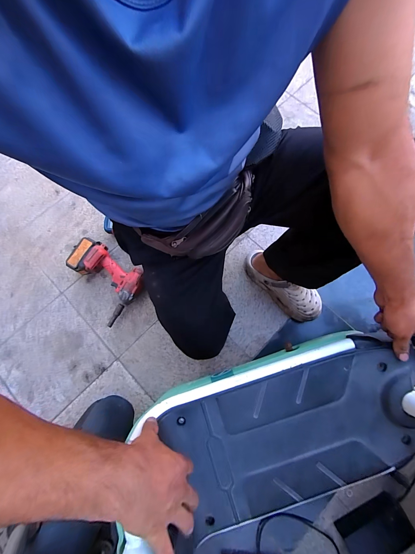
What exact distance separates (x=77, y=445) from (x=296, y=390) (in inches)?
14.33

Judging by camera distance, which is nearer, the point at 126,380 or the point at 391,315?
the point at 391,315

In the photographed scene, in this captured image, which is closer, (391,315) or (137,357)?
(391,315)

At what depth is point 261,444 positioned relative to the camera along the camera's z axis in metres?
0.45

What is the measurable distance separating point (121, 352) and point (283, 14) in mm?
825

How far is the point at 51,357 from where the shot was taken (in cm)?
78.3

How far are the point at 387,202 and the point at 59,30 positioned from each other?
0.37m

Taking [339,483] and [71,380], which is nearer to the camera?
[339,483]

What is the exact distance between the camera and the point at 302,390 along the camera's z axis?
451 mm

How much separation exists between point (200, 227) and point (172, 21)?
32.2 centimetres

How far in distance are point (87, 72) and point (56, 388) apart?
0.85 meters

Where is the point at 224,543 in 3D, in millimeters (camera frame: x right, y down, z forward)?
(44, 707, 649)

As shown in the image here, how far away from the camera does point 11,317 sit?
2.703 feet

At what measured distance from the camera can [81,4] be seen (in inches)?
5.37

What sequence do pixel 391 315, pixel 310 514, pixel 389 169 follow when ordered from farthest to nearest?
pixel 310 514 → pixel 391 315 → pixel 389 169

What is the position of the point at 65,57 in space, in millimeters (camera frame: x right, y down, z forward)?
(-88, -135, 151)

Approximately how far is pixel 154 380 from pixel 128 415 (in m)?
0.19

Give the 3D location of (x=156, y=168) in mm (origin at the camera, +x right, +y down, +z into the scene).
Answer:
(-53, -113, 255)

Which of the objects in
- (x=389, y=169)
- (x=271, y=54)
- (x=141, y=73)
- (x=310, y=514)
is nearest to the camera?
(x=141, y=73)

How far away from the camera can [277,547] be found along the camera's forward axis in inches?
25.72

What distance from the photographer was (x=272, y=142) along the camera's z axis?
45.2 cm

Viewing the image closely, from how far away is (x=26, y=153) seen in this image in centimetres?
17.5

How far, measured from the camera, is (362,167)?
309 mm
